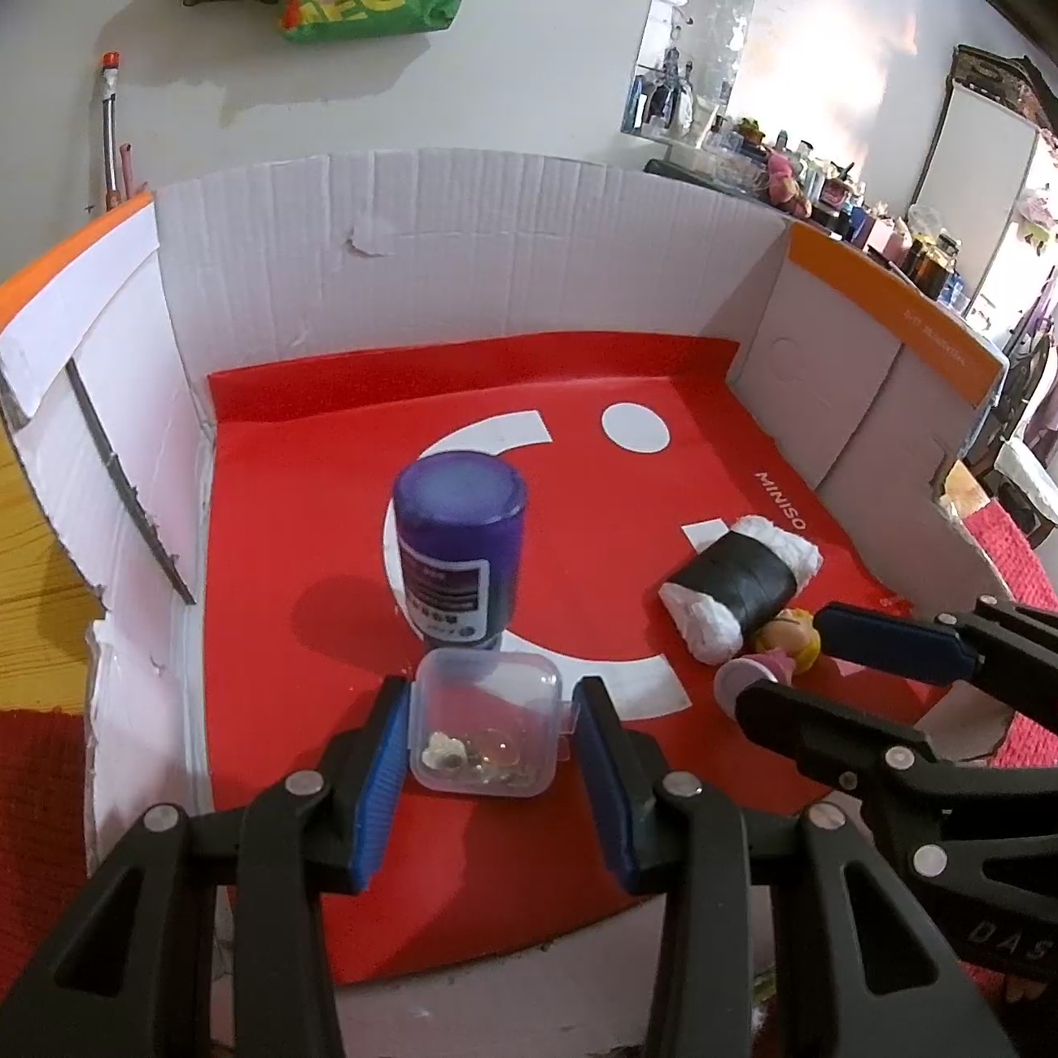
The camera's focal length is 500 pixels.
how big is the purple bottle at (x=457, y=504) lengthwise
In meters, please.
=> 0.042m
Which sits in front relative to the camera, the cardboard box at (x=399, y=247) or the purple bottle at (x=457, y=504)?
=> The purple bottle
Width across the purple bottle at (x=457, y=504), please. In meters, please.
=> 0.024m
